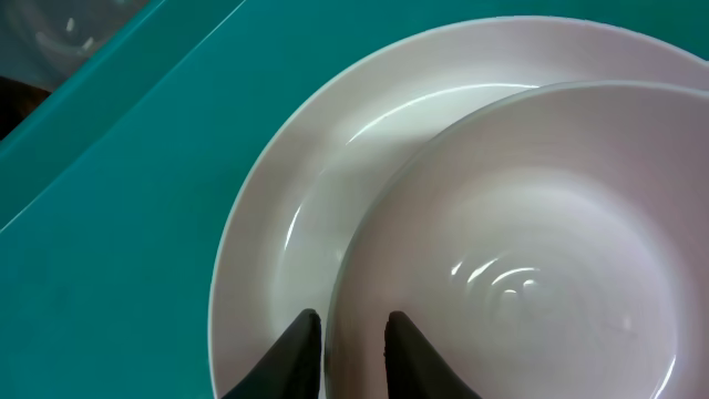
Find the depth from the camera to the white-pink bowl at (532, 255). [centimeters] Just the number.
11.4

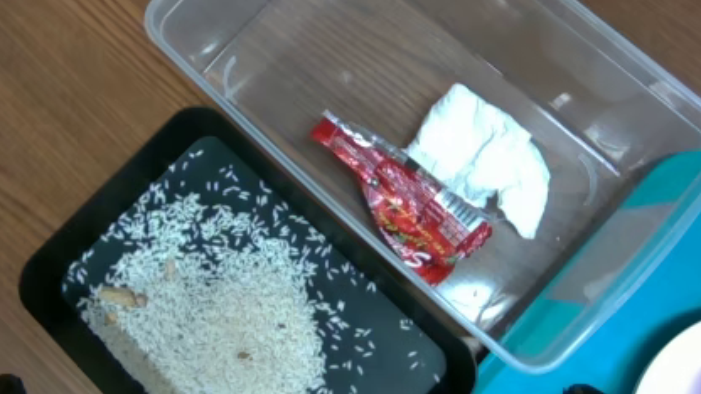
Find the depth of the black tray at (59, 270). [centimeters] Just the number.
38.5

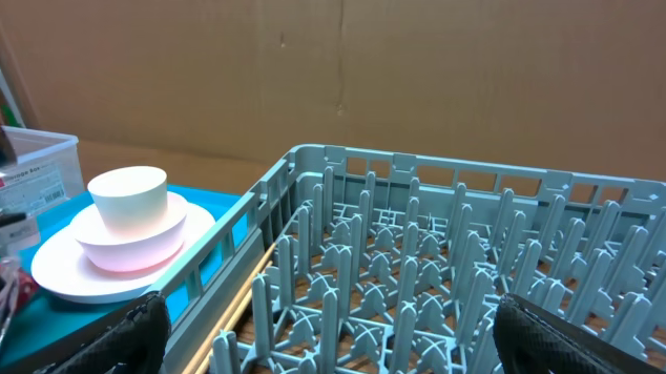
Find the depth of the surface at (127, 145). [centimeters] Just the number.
76.3

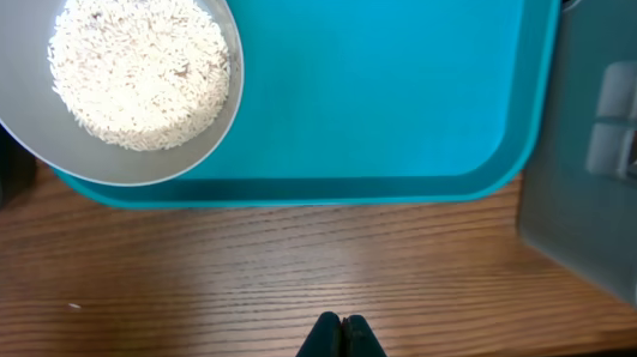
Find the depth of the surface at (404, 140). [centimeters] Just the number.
25.5

